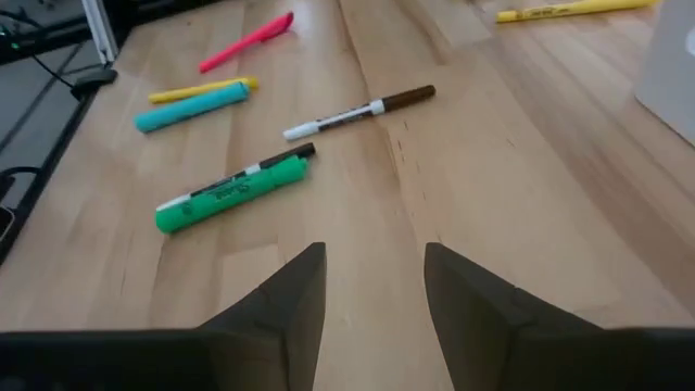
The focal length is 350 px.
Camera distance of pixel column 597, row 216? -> ~208 mm
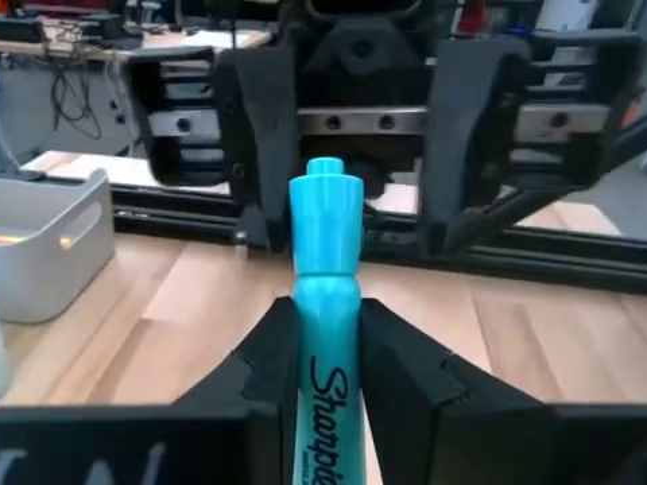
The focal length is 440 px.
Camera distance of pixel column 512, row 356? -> ~350 mm
